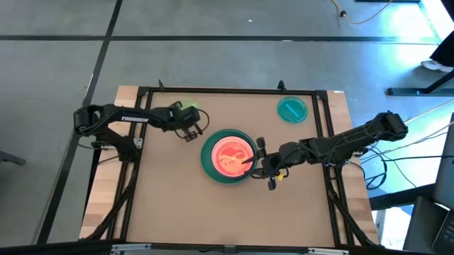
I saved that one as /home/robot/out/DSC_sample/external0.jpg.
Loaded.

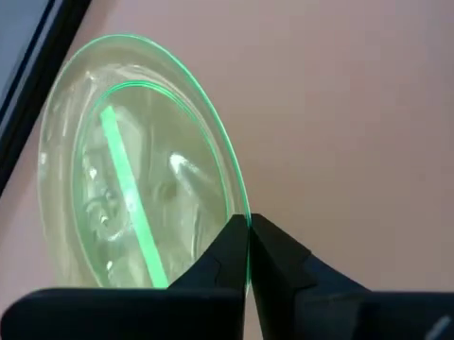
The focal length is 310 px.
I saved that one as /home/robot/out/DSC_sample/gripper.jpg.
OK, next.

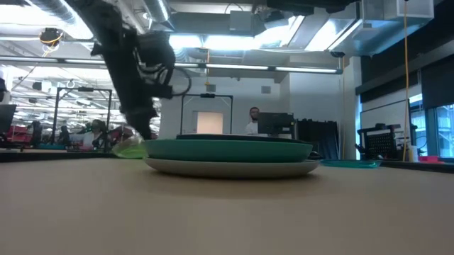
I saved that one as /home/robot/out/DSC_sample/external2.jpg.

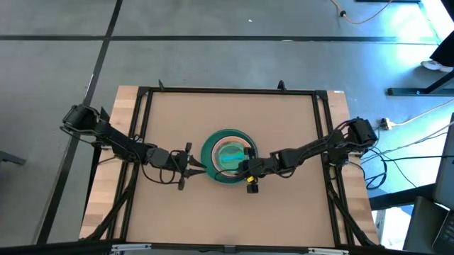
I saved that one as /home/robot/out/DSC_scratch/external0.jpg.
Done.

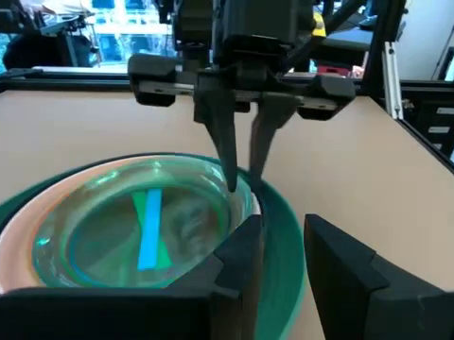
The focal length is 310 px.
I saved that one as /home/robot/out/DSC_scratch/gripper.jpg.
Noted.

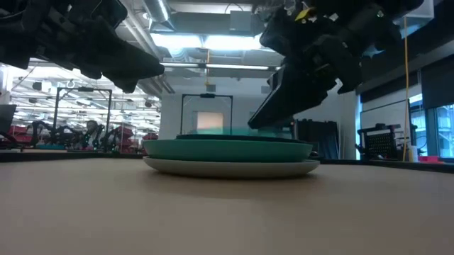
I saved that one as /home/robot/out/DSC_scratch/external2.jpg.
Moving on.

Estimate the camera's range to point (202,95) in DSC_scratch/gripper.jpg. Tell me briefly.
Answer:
The depth of point (202,95) in DSC_scratch/gripper.jpg is 23.5 centimetres.
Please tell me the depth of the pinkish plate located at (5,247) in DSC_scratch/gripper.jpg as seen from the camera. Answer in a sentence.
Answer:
Measured from the camera, the pinkish plate located at (5,247) in DSC_scratch/gripper.jpg is 21.6 centimetres away.
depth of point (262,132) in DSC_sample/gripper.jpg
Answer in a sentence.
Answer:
From where the picture was taken, point (262,132) in DSC_sample/gripper.jpg is about 16.6 centimetres away.
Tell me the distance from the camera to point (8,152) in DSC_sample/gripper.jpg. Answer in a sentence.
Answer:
The camera sees point (8,152) in DSC_sample/gripper.jpg at a depth of 23.0 centimetres.
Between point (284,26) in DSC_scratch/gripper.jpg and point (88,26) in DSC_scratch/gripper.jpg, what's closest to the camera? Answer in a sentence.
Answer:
Measured from the camera, the closer of point (284,26) in DSC_scratch/gripper.jpg and point (88,26) in DSC_scratch/gripper.jpg is point (284,26) in DSC_scratch/gripper.jpg.
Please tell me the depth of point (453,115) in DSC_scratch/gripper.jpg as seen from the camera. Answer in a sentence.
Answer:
By my estimate, point (453,115) in DSC_scratch/gripper.jpg is 60.5 centimetres from the camera.
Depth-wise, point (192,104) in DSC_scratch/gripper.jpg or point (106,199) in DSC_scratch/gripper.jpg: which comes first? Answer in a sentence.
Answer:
Between point (192,104) in DSC_scratch/gripper.jpg and point (106,199) in DSC_scratch/gripper.jpg, the one closer to the camera is point (106,199) in DSC_scratch/gripper.jpg.
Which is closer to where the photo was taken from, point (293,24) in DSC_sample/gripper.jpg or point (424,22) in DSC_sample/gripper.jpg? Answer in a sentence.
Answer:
Between point (293,24) in DSC_sample/gripper.jpg and point (424,22) in DSC_sample/gripper.jpg, the one more in the foreground is point (424,22) in DSC_sample/gripper.jpg.
